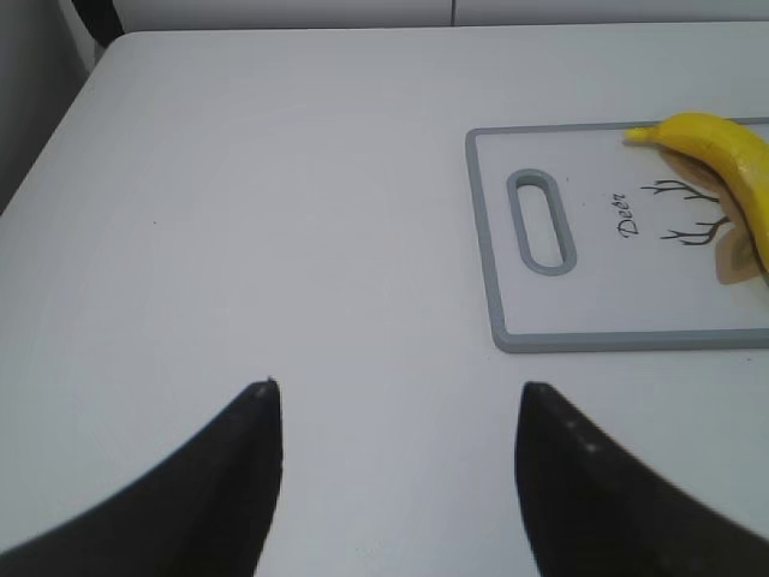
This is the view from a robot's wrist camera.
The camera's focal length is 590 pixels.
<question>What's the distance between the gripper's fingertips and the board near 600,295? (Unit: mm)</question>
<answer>322</answer>
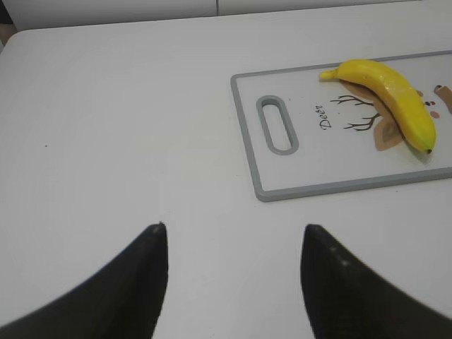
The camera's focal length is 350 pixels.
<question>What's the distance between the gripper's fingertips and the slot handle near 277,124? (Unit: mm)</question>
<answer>363</answer>
